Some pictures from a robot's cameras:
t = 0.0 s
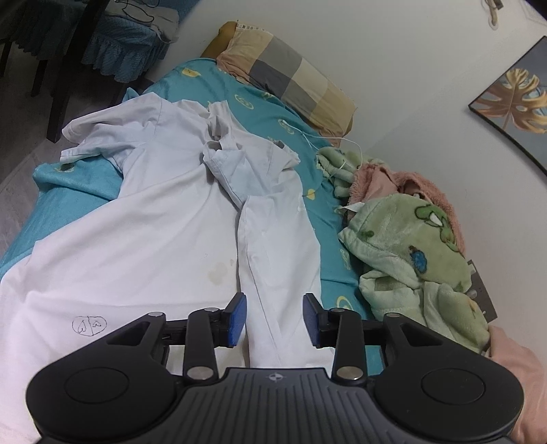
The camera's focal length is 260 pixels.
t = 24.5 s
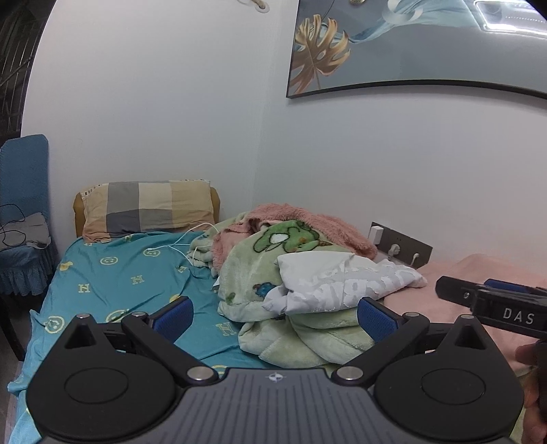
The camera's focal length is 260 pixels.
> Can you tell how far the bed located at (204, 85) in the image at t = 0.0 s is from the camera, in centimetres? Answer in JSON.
{"result_cm": 60.2}
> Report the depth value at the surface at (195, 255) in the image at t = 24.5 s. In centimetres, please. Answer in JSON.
{"result_cm": 100.0}
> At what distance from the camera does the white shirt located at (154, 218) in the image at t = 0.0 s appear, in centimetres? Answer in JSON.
{"result_cm": 25.6}
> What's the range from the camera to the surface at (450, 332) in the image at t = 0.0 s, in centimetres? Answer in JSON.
{"result_cm": 41.6}
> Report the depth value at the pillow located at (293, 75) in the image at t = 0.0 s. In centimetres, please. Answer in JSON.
{"result_cm": 92.5}
